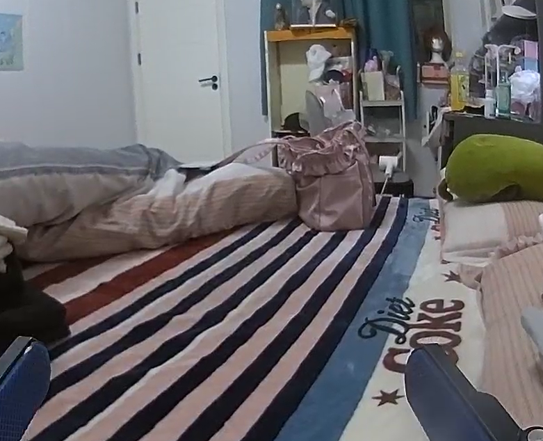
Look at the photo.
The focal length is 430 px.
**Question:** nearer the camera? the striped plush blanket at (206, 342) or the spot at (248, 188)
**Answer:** striped plush blanket at (206, 342)

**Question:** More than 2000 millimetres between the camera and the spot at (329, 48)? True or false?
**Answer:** True.

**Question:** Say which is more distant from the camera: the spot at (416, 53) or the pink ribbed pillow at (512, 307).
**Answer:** spot at (416, 53)

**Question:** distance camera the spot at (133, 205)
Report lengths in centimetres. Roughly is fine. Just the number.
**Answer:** 98

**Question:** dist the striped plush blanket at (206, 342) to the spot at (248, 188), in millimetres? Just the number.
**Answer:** 587

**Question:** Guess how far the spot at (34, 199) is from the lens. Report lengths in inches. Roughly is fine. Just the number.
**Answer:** 30

